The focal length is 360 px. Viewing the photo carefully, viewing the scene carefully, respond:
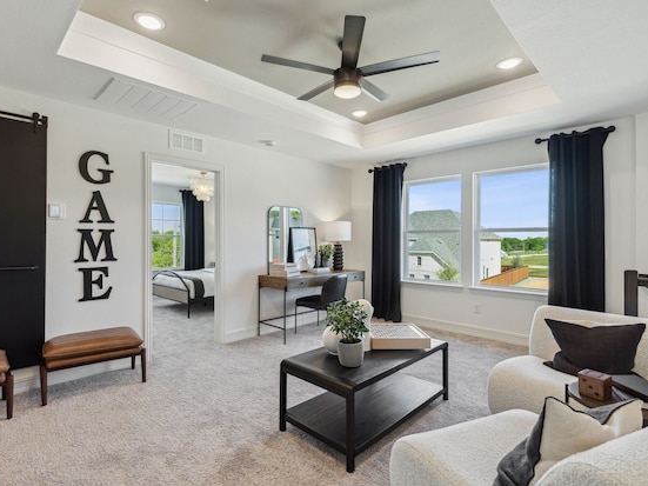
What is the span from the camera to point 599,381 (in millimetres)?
1551

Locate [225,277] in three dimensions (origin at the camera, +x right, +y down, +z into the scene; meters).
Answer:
(-1.18, 0.40, 4.16)

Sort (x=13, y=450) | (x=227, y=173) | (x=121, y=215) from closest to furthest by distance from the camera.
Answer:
(x=13, y=450) → (x=121, y=215) → (x=227, y=173)

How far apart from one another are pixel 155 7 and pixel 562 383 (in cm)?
330

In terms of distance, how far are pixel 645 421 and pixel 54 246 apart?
13.0 feet

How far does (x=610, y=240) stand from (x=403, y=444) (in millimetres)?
3521

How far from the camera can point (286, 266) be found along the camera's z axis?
4.47 meters

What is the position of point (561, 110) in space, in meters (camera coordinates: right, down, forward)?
(2.13, -1.20, 3.31)

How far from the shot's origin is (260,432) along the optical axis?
2249 mm

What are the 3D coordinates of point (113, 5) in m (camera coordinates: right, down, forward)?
(-1.30, -1.46, 2.13)

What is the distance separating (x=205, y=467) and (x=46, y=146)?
2.76 metres

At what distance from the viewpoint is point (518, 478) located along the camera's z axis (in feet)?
3.32

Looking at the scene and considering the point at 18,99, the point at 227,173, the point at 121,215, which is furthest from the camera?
the point at 227,173

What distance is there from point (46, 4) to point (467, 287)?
4.74m

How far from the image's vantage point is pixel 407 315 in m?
5.25

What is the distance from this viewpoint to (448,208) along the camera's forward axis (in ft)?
16.3

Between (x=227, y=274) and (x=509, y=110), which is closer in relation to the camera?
(x=509, y=110)

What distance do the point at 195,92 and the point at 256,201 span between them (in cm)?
181

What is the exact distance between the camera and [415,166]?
5.16m

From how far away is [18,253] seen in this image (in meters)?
2.70

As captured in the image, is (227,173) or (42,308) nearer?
(42,308)

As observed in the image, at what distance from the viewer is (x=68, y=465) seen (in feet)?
6.13

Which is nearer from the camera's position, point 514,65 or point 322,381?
point 322,381
